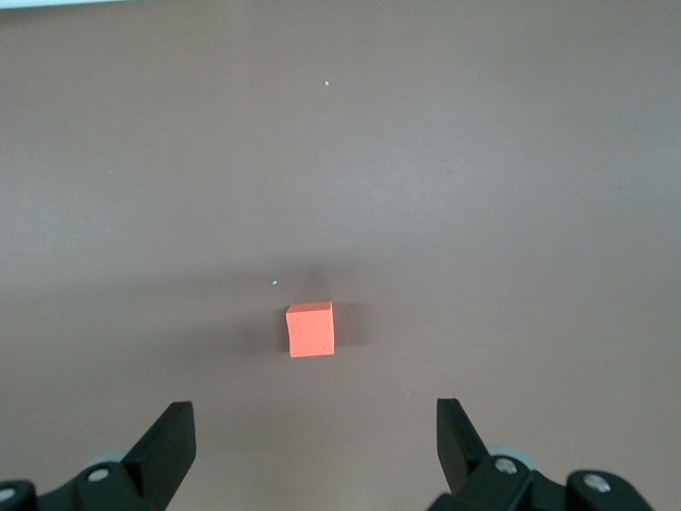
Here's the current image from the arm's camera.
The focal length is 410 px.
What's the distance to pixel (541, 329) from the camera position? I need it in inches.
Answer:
~24 in
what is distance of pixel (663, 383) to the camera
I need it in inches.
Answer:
~24 in
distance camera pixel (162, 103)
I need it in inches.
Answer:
~23 in
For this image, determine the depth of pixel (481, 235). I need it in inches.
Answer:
~24 in
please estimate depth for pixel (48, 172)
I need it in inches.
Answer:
~24 in
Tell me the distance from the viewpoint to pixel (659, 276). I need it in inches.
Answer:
~24 in
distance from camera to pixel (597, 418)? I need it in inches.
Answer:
~25 in
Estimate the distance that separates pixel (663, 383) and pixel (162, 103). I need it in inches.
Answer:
~34 in
